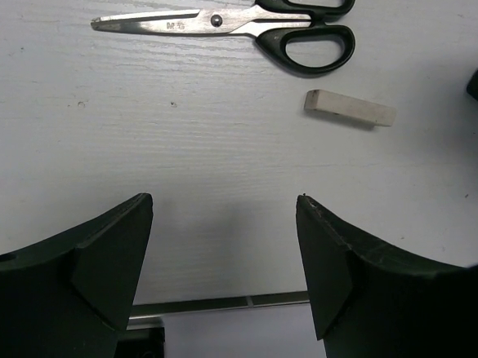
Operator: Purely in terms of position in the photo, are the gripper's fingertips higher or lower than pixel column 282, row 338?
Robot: higher
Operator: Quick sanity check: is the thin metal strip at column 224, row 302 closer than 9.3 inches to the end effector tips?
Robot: yes
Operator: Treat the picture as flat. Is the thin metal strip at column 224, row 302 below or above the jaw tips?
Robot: below
